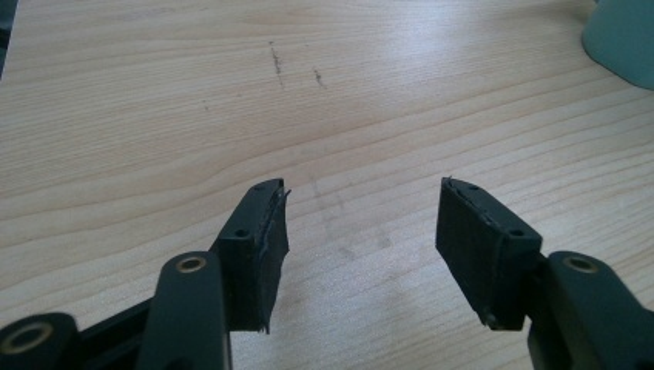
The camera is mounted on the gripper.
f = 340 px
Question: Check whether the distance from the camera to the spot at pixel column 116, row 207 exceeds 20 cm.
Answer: No.

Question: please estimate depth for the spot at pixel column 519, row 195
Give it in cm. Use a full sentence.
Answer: From where the picture was taken, the spot at pixel column 519, row 195 is about 15.3 cm away.

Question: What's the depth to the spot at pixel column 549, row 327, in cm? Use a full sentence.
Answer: Along the camera's viewing axis, the spot at pixel column 549, row 327 is 6.3 cm out.

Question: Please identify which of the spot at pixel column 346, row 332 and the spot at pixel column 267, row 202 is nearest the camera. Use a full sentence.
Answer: Looking at the spot at pixel column 346, row 332 and the spot at pixel column 267, row 202, the camera sits closer to the spot at pixel column 267, row 202.

